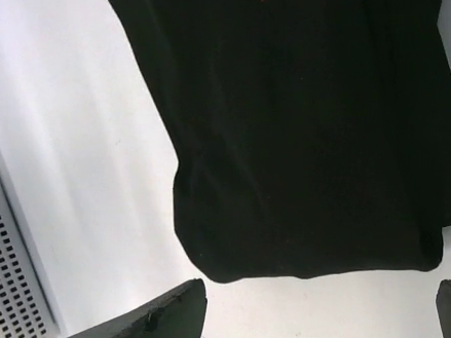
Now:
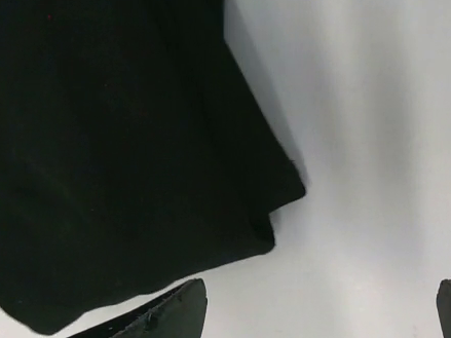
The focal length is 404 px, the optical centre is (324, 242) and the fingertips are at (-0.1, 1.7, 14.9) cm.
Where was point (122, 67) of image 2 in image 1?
[319, 59]
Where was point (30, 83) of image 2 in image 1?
[235, 64]
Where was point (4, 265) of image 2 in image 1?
[193, 223]
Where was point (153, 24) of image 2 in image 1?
[358, 14]
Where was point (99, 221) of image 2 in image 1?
[271, 206]
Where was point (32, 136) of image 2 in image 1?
[229, 114]
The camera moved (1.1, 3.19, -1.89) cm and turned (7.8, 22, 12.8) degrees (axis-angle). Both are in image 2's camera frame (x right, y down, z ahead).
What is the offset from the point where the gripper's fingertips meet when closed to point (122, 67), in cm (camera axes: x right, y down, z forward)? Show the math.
In image 1: (319, 59)
Lens distortion: small
Without the rotation = (319, 59) rotated by (-7.8, -22, -12.8) degrees = (123, 131)
Parallax in y = 131 - 67 = 64 px
Pixels from centre = 131 - 242 = -111 px
Depth = (focal length · move down - pixels from centre · move ahead) / parallax = (404 · 3.19 - (-111) · (-1.89)) / 64 = (1288.76 - 209.79) / 64 = 1078.97 / 64 = 16.9 cm
Right of the camera ≈ -8.6 cm
Down from the camera ≈ -7.4 cm
Offset = (right, down, depth) - fingertips = (-8.6, -7.4, 16.9) - (-0.1, 1.7, 14.9) = (-8.5, -9.1, 2.0) cm
If I closed now, would that point be between the fingertips? no
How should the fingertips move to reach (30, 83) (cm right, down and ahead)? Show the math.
In image 1: (235, 64)
Lens distortion: small
Without the rotation = (235, 64) rotated by (-7.8, -22, -12.8) degrees = (18, 145)
Parallax in y = 145 - 83 = 62 px
Pixels from centre = 145 - 242 = -97 px
Depth = (focal length · move down - pixels from centre · move ahead) / parallax = (404 · 3.19 - (-97) · (-1.89)) / 62 = (1288.76 - 183.33) / 62 = 1105.43 / 62 = 17.8 cm
Right of the camera ≈ -13.2 cm
Down from the camera ≈ -7.2 cm
Offset = (right, down, depth) - fingertips = (-13.2, -7.2, 17.8) - (-0.1, 1.7, 14.9) = (-13.1, -8.9, 2.9) cm
If I closed now, would that point be between the fingertips? no
